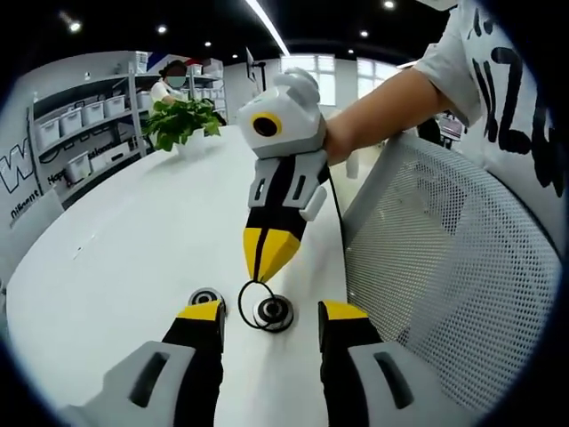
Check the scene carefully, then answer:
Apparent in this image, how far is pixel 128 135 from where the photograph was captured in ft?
5.810

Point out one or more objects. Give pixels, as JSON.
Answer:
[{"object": "rubber ring", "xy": [240, 309]}]

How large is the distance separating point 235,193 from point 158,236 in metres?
0.197

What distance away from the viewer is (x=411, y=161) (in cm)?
20.6

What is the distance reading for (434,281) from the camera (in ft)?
0.422

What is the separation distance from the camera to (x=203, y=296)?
0.184 m

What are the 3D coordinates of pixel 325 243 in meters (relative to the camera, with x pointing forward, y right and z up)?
(0.279, 0.067, -0.039)

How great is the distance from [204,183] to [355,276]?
43.9cm

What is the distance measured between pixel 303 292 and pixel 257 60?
5.753 m

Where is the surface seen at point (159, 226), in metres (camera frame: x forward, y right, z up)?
(0.328, -0.249, -0.018)

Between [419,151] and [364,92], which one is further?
[364,92]

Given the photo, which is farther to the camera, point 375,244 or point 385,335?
point 375,244

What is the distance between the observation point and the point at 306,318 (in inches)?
7.16

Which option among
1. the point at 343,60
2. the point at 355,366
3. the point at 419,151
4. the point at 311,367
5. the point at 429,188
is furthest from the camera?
the point at 343,60

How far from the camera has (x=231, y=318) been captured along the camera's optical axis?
18.2cm

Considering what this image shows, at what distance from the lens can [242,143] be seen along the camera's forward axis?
86.8 centimetres

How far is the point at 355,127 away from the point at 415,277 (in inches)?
7.78

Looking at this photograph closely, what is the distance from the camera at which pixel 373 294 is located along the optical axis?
0.631 feet
